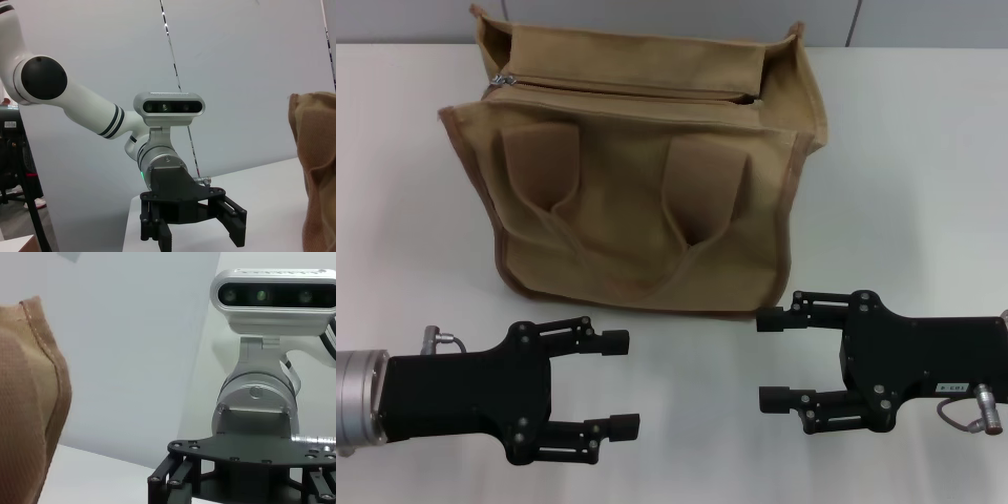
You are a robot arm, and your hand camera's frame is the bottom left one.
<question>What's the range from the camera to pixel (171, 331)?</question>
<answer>~107.4 centimetres</answer>
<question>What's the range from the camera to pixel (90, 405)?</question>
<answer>~110.3 centimetres</answer>
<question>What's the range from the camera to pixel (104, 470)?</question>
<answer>~94.7 centimetres</answer>
